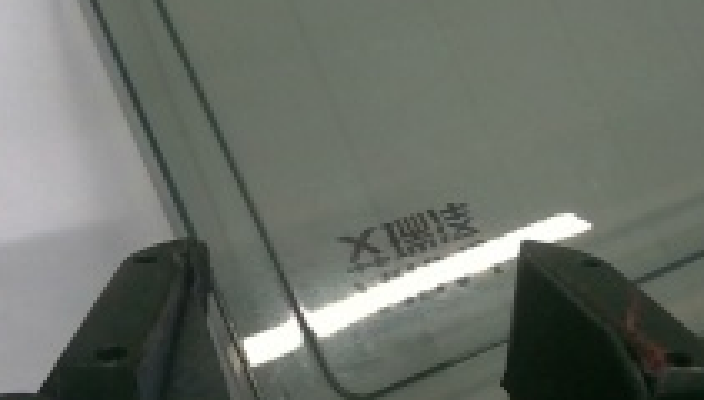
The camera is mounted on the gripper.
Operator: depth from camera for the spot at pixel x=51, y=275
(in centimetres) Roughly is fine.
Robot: Around 12 centimetres.
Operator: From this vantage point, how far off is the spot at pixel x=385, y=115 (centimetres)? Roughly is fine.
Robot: Around 14 centimetres.
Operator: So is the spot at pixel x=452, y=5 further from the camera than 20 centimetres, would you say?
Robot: Nope.
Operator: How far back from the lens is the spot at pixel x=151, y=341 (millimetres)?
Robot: Around 72 millimetres.
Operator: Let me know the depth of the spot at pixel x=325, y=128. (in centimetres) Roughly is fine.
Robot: Around 13 centimetres.
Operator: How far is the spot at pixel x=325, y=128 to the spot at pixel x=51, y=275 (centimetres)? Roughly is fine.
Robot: Around 6 centimetres.
